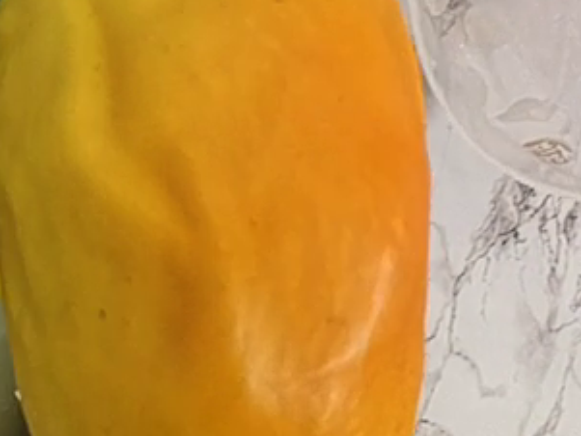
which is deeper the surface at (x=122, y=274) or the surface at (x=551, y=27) surface at (x=551, y=27)
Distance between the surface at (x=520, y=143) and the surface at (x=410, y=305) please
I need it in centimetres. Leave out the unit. 22.5
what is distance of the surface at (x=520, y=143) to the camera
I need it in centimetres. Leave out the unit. 27.4
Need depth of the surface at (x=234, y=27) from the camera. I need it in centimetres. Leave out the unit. 5.9
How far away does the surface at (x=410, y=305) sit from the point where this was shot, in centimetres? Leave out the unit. 7.0
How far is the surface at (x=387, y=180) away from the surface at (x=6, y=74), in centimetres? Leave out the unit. 4.1
